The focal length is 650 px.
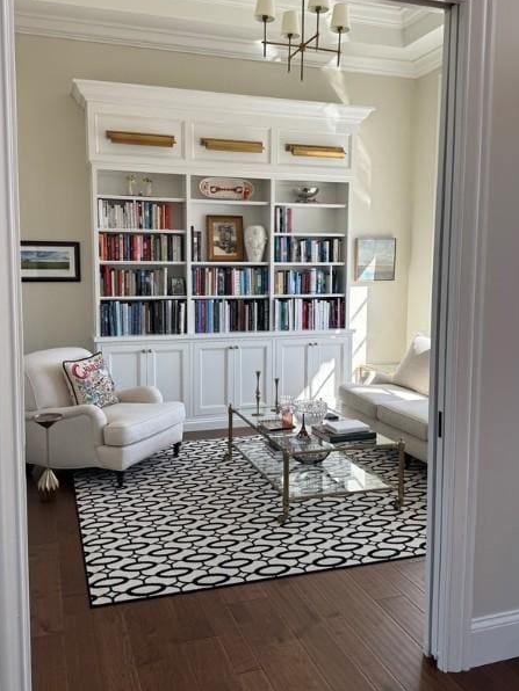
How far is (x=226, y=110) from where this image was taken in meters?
5.41

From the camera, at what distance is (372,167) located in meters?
6.29

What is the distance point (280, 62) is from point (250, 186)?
1.21 meters

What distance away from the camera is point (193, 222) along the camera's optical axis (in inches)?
226

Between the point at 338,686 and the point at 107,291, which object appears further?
the point at 107,291

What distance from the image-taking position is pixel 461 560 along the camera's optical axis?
93.6 inches

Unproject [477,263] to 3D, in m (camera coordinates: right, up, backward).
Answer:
(0.76, 0.29, -2.25)

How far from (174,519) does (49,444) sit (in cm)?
112

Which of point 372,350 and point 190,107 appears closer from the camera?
point 190,107

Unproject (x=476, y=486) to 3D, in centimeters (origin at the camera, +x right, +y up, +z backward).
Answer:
(78, -51, -236)

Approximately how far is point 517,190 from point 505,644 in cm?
169

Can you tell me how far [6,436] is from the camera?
70.5 inches

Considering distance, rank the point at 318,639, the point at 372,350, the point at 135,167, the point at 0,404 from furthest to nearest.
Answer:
the point at 372,350, the point at 135,167, the point at 318,639, the point at 0,404

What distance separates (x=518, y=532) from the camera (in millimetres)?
2470

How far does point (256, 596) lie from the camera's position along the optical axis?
299 centimetres

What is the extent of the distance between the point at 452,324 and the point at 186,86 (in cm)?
417

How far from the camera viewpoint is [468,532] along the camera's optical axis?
237 centimetres

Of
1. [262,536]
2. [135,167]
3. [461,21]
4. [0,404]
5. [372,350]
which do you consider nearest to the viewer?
[0,404]

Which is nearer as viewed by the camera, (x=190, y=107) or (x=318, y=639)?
(x=318, y=639)

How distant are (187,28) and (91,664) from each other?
15.8ft

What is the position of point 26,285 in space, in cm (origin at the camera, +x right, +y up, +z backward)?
(-194, 50, -535)

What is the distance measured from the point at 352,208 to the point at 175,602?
14.3ft

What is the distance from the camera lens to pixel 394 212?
6431mm
